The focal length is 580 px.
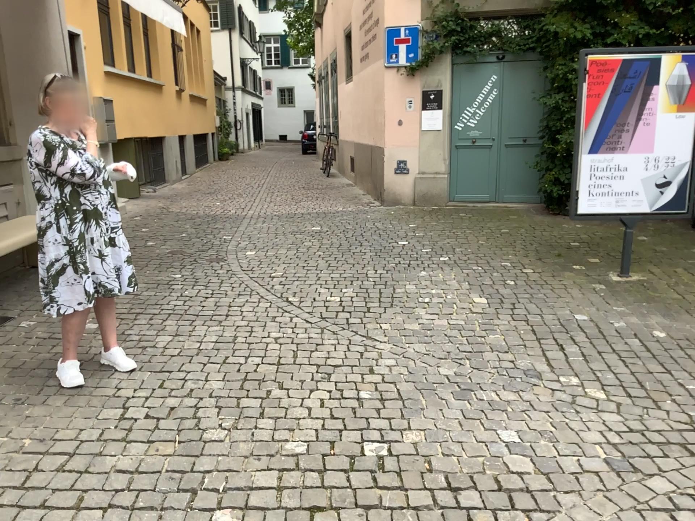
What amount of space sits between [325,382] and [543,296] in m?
2.33

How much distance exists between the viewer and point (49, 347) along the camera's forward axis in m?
3.59

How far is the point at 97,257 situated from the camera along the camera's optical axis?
2975 millimetres

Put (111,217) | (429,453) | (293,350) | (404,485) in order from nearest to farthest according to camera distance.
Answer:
(404,485) < (429,453) < (111,217) < (293,350)

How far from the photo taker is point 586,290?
15.9 ft

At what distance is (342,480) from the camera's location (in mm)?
2332

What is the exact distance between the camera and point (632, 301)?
466 cm

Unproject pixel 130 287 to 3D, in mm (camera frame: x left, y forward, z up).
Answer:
(1167, 3180, -148)

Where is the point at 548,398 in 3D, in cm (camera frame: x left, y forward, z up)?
(-110, 307, -74)

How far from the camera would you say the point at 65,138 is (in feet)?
9.25

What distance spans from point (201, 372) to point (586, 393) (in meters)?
2.15

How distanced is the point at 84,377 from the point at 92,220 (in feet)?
2.91

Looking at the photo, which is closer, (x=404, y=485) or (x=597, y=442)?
(x=404, y=485)

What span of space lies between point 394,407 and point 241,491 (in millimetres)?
976

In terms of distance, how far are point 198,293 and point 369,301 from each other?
141cm

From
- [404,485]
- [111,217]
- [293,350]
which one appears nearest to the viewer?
[404,485]

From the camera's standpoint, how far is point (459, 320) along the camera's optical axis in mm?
4215

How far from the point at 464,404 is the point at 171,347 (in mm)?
1844

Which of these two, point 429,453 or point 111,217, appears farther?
point 111,217

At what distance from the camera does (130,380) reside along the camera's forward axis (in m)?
3.17

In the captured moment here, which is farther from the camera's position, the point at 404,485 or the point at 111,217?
the point at 111,217

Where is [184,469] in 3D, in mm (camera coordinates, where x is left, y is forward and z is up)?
(645, 2365, -857)

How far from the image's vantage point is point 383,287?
16.4ft
